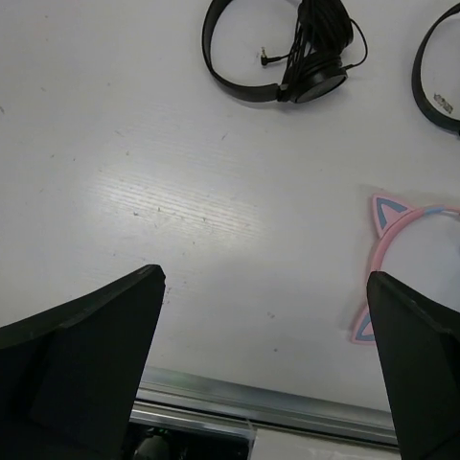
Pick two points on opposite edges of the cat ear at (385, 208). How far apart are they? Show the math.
Physical size ≈ 4.0 cm
Opposite edges: (375, 195), (396, 221)
Apparent size = √((396 − 375)² + (221 − 195)²) = 33 px
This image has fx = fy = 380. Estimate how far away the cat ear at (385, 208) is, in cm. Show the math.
Depth = focal length × physical size / apparent size = 380 × 4.0 / 33 = 46.1 cm
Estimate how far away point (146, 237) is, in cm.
41.9
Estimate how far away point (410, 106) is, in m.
0.463
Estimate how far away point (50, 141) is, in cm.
41.0
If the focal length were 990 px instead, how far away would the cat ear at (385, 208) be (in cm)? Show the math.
Depth = focal length × physical size / apparent size = 990 × 4.0 / 33 = 120.0 cm
